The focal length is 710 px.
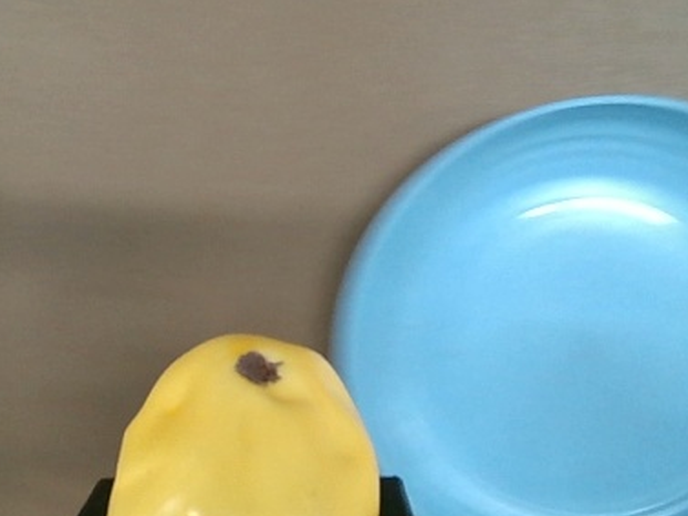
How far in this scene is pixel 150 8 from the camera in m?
0.28

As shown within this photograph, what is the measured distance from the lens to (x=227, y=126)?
0.952ft

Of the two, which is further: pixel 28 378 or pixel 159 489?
pixel 28 378

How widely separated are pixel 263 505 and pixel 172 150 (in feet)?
0.66

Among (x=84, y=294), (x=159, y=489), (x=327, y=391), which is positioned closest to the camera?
(x=159, y=489)

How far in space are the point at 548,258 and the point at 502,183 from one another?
0.116ft

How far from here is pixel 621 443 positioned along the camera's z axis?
0.961 ft

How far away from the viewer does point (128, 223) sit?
0.983ft

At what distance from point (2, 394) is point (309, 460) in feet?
0.79

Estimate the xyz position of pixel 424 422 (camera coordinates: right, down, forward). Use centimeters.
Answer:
(3.3, 6.9, 29.8)

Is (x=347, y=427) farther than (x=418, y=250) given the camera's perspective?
No

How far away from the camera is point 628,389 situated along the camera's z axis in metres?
0.29

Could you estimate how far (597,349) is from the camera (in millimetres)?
289

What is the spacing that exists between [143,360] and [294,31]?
0.508 ft

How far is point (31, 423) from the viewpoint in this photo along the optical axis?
1.040ft

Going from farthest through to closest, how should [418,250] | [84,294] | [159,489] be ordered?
[84,294] → [418,250] → [159,489]

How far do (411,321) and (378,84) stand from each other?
0.317ft

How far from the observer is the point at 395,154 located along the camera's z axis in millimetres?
287

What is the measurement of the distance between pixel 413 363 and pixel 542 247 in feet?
0.23

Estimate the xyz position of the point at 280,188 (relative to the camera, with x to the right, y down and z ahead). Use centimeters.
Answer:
(-2.7, -2.9, 29.2)

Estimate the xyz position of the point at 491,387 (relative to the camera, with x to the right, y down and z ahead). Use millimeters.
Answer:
(60, 53, 296)

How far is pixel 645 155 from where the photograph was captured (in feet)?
0.90

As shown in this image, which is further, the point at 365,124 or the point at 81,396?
the point at 81,396
